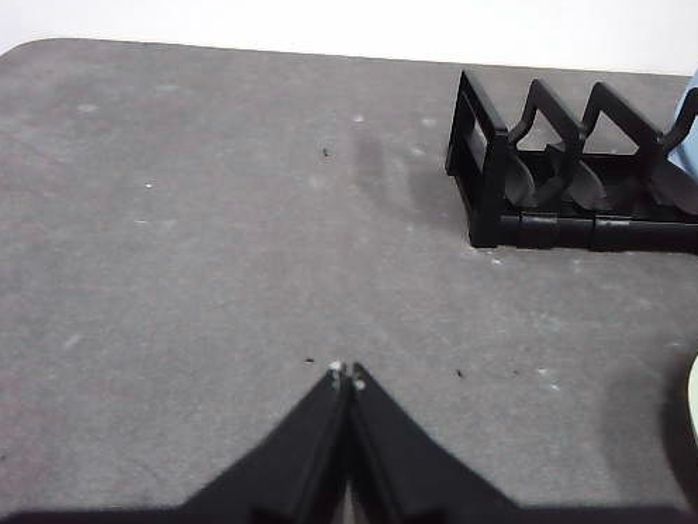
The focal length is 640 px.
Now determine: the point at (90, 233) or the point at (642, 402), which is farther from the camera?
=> the point at (90, 233)
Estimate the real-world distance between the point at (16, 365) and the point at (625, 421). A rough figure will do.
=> ~28 cm
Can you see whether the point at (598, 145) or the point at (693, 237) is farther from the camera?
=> the point at (598, 145)
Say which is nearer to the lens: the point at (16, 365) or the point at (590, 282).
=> the point at (16, 365)
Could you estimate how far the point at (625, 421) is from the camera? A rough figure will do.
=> ~29 cm
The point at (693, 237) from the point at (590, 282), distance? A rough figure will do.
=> ~9 cm
